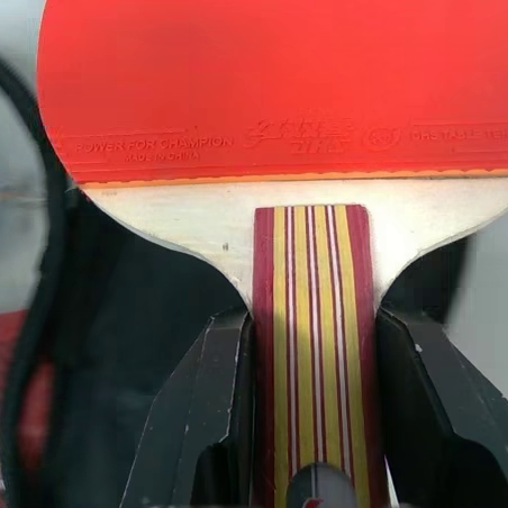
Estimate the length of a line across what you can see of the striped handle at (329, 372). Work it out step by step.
Real size: about 2.2 cm
Edge pixels: (259, 373), (376, 372)
Size in the image = sqrt((376 - 259)^2 + (373 - 372)^2) = 117 px
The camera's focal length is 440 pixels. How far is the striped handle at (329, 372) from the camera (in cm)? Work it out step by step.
Distance from the camera = focal length * real size / size in the image = 440 * 2.2 / 117 = 8.3 cm
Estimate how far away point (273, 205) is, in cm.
9.9
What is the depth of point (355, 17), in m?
0.104
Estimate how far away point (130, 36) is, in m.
0.108
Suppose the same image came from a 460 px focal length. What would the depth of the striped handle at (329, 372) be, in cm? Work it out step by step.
Distance from the camera = focal length * real size / size in the image = 460 * 2.2 / 117 = 8.6 cm
